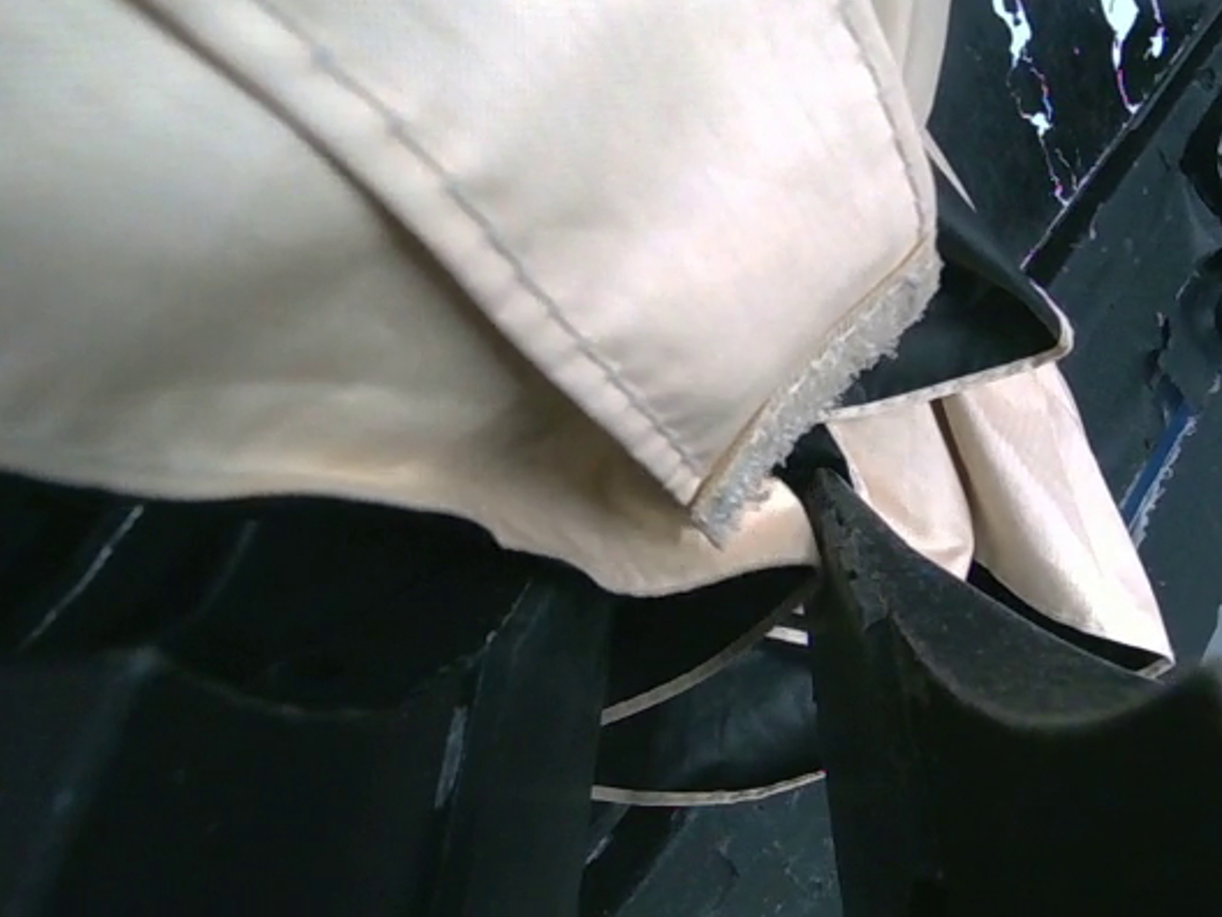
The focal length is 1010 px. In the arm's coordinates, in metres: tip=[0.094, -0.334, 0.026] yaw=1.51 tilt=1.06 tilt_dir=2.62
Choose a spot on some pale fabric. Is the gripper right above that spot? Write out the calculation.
Pale fabric: at (343, 153)
Where the gripper would land: (652, 483)
Offset right in the picture ~ -0.067 m
Offset up in the picture ~ 0.032 m
Picture right, in the arm's axes = (cos(yaw), sin(yaw)) = (cos(1.51), sin(1.51)) = (0.061, 0.998)
Picture up, in the arm's axes = (-sin(yaw), cos(yaw)) = (-0.998, 0.061)
Move = offset right * picture right + offset up * picture up = -0.067 * (0.061, 0.998) + 0.032 * (-0.998, 0.061) = (-0.036, -0.065) m
Goal = tip + move = (0.094, -0.334) + (-0.036, -0.065) = (0.058, -0.399) m
Distance to move = sqrt((-0.036)**2 + (-0.065)**2) = 0.074 m
Lined up (within 0.02 m)? 0.074 >= 0.02, so no
